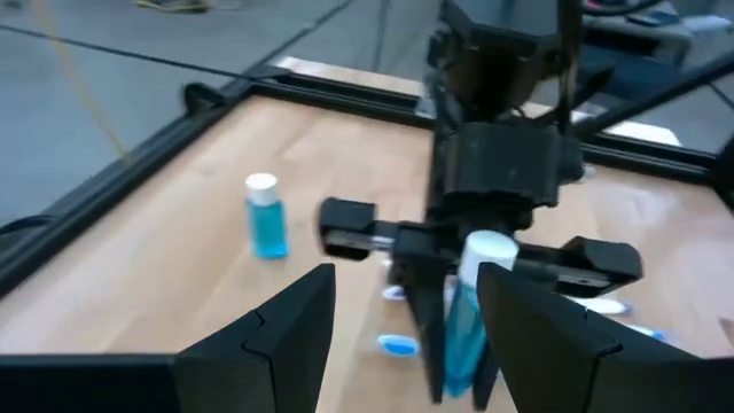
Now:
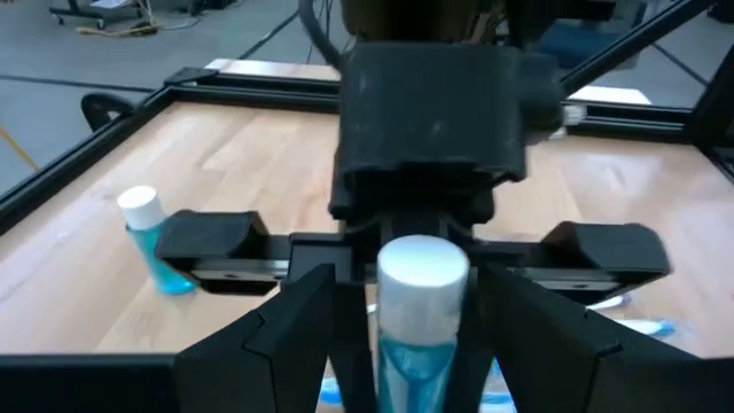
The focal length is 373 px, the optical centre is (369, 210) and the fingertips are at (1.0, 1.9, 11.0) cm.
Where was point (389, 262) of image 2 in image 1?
[473, 242]
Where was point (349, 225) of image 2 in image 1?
[435, 220]
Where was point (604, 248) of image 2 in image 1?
[602, 257]
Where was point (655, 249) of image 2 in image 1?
[636, 261]
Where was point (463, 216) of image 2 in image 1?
[510, 224]
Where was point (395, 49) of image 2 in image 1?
[491, 128]
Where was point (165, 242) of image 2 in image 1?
[324, 217]
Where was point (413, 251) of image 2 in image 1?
[487, 238]
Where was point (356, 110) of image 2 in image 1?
[468, 159]
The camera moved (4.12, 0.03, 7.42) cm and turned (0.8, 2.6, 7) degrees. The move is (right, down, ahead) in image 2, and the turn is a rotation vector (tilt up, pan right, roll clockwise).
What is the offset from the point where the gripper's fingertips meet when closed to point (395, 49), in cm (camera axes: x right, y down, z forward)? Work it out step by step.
In image 1: (491, 128)
Lens distortion: small
Corrected for the turn = (491, 128) rotated by (-0.8, -2.6, -7) degrees = (462, 121)
Shift in y = 121 - 49 = 72 px
Pixels from centre = 121 - 210 = -89 px
Depth = (focal length · move down - pixels from centre · move ahead) / shift = (373 · 0.03 - (-89) · 7.42) / 72 = (11.19 - (-660.38)) / 72 = 671.57 / 72 = 9.3 cm
Right of the camera = (x - centre x) · depth / focal length = (395 - 369) · 9.3 / 373 = 0.6 cm
Down from the camera = (y - centre y) · depth / focal length = (49 - 210) · 9.3 / 373 = -4.0 cm
From the fingertips = (right, down, depth) - fingertips = (0.6, -4.0, 9.3) - (1.0, 1.9, 11.0) = (-0.4, -5.9, -1.7) cm
Is that point where the fingertips would close? no
